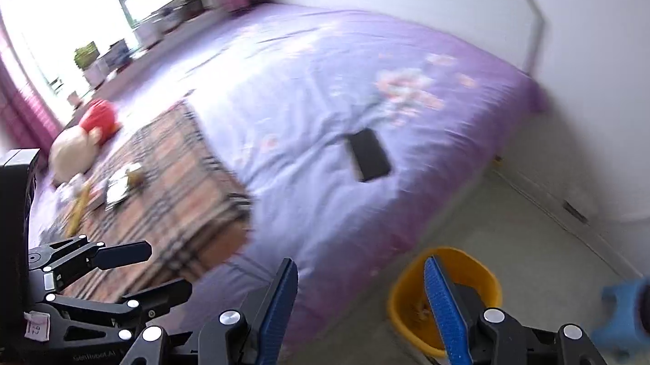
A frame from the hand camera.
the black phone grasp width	0.079 m
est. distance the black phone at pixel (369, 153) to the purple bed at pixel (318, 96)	0.309 m
